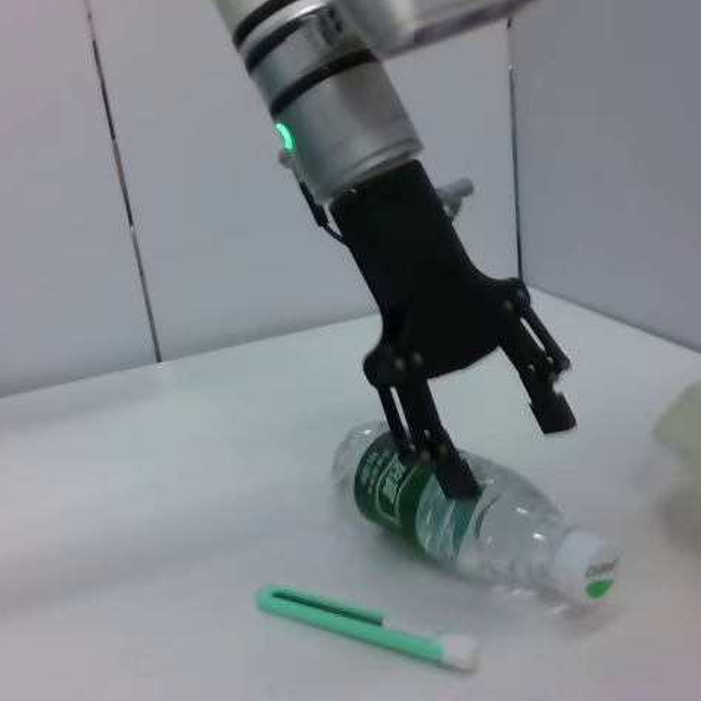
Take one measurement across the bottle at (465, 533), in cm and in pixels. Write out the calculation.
True span: about 6.2 cm
Opposite edges: (447, 570), (500, 465)
Span in the image = sqrt((500 - 447)^2 + (570 - 465)^2) = 118 px
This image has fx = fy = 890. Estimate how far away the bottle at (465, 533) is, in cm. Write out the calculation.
Depth = focal length * true span / span in the image = 890 * 6.2 / 118 = 46.8 cm
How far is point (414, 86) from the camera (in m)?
0.883
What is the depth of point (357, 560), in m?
0.511
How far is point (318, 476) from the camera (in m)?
0.617
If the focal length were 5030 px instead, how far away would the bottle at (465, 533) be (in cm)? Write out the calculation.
Depth = focal length * true span / span in the image = 5030 * 6.2 / 118 = 264.3 cm
